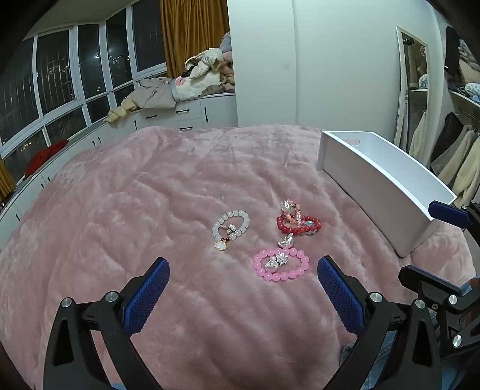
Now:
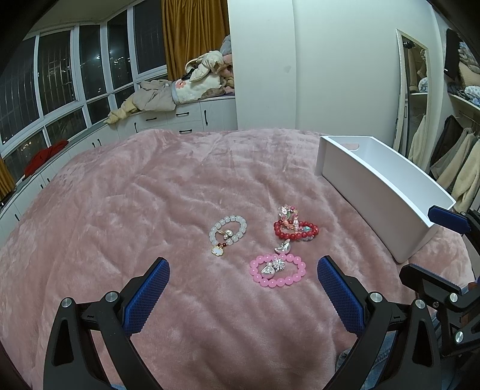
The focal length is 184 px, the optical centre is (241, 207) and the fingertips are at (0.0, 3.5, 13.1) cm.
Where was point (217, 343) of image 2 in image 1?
[221, 339]
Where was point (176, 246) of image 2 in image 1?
[179, 242]
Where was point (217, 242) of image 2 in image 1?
[220, 237]
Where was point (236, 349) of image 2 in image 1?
[240, 344]
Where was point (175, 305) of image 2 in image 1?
[179, 301]
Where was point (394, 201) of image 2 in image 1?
[394, 194]
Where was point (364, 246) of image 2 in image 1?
[367, 240]
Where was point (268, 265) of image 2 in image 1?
[272, 259]
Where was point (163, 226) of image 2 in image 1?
[166, 222]
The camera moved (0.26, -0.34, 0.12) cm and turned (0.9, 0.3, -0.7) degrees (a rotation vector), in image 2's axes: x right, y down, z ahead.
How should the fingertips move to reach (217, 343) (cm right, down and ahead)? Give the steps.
Match in image 1: (221, 339)
Lens distortion: too large to triangulate
Estimated depth ~ 17.4 cm
Right of the camera ~ -2.9 cm
Down from the camera ~ 16.3 cm
From the fingertips = (right, down, depth) - fingertips = (-2.9, 16.3, 17.4) - (0.0, 3.5, 13.1) = (-2.9, 12.8, 4.3) cm
Between the fingers? no
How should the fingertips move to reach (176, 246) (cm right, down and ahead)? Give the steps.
Match in image 1: (179, 242)
Lens distortion: small
Without the rotation = (179, 242) rotated by (-0.9, -0.3, 0.7) degrees = (177, 244)
Disparity in y = 244 - 246 = -2 px, too small to triangulate
Estimated depth ~ 28.7 cm
Right of the camera ~ -10.7 cm
Down from the camera ~ 6.5 cm
From the fingertips = (right, down, depth) - fingertips = (-10.7, 6.5, 28.7) - (0.0, 3.5, 13.1) = (-10.7, 3.0, 15.6) cm
Between the fingers? no
